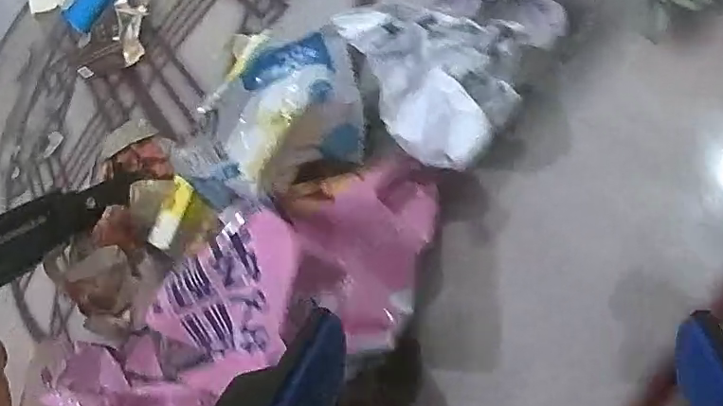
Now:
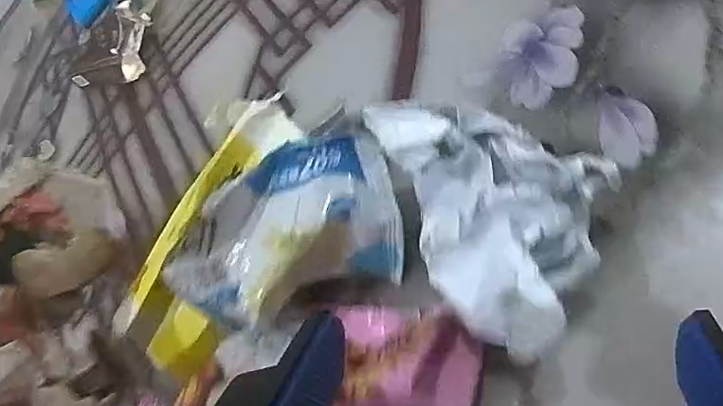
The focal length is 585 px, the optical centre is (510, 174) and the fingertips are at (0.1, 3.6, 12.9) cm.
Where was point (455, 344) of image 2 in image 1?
[413, 182]
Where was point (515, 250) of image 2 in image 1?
[447, 81]
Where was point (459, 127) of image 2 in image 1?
[404, 19]
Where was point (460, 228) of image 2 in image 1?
[407, 79]
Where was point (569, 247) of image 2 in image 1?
[492, 87]
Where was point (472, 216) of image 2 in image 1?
[415, 67]
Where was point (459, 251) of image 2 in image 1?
[407, 97]
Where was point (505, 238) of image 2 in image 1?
[439, 75]
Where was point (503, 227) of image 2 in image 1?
[437, 69]
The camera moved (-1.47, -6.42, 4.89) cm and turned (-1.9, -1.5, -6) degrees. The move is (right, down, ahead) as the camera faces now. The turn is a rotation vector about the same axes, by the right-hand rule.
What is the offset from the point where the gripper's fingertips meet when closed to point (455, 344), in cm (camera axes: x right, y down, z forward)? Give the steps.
Same point in image 1: (413, 182)
Lens distortion: small
Corrected for the turn = (413, 182) rotated by (1.9, 1.5, 6) degrees = (429, 153)
Parallax in y = 153 − 344 = -191 px
Pixels from centre = 153 − 174 = -21 px
Depth = (focal length × move down − pixels from centre × move ahead) ÷ parallax = (585 × (-6.42) − (-21) × 4.89) ÷ (-191) = (-3755.7 − (-102.69)) ÷ (-191) = -3653.01 ÷ (-191) = 19.1 cm
Right of the camera ≈ -1.9 cm
Down from the camera ≈ 5.8 cm
Offset = (right, down, depth) − fingertips = (-1.9, 5.8, 19.1) − (0.1, 3.6, 12.9) = (-2.0, 2.2, 6.2) cm
Would the fingertips close on that exact spot? no
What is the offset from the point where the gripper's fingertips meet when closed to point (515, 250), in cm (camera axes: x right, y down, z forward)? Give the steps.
Same point in image 1: (447, 81)
Lens distortion: small
Corrected for the turn = (447, 81) rotated by (1.9, 1.5, 6) degrees = (473, 56)
Parallax in y = 56 − 250 = -194 px
Pixels from centre = 56 − 174 = -118 px
Depth = (focal length × move down − pixels from centre × move ahead) ÷ parallax = (585 × (-6.42) − (-118) × 4.89) ÷ (-194) = (-3755.7 − (-577.02)) ÷ (-194) = -3178.68 ÷ (-194) = 16.4 cm
Right of the camera = (x − centre x) × depth ÷ focal length = (515 − 510) × 16.4 ÷ 585 = 0.1 cm
Down from the camera = (y − centre y) × depth ÷ focal length = (250 − 174) × 16.4 ÷ 585 = 2.1 cm
Offset = (right, down, depth) − fingertips = (0.1, 2.1, 16.4) − (0.1, 3.6, 12.9) = (0.0, -1.5, 3.5) cm
Would the fingertips close on that exact spot? no
